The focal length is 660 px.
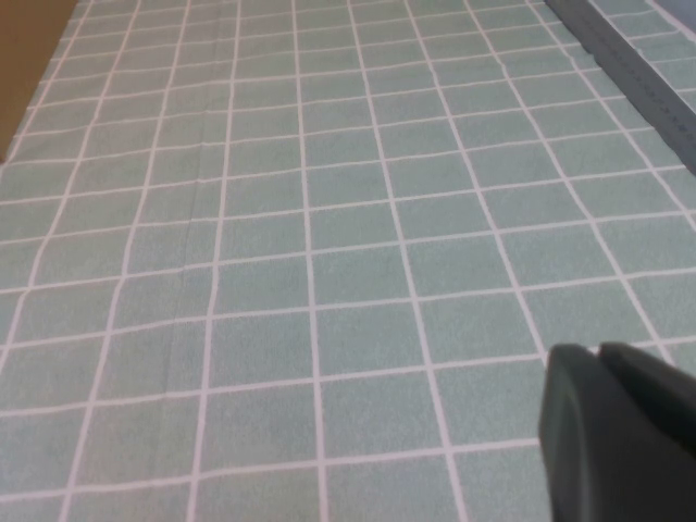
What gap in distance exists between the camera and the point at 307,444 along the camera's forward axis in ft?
0.858

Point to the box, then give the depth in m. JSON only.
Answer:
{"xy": [28, 53], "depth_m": 0.526}

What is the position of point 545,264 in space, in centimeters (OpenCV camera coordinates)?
(10.2, -0.2, 32.6)

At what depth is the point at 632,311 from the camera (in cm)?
29.9

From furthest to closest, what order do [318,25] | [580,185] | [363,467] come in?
[318,25] > [580,185] > [363,467]

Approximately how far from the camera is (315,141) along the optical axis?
0.428 m

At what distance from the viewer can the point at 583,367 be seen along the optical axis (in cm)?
9.7

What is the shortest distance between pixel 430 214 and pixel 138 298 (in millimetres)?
160

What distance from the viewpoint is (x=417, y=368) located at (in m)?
0.284

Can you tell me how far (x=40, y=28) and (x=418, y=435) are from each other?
0.492 m

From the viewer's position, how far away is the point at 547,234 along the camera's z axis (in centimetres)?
34.2

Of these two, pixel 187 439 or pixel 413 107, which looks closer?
pixel 187 439

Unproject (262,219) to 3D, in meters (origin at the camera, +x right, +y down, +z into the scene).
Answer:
(-0.044, -0.028, 0.372)

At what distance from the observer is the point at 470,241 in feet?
1.125

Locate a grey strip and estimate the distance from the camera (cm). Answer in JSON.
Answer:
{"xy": [631, 65], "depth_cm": 45.3}

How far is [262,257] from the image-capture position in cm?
34.8

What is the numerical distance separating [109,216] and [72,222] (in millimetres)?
21

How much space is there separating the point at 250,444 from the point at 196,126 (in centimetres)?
26.4

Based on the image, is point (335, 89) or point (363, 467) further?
point (335, 89)
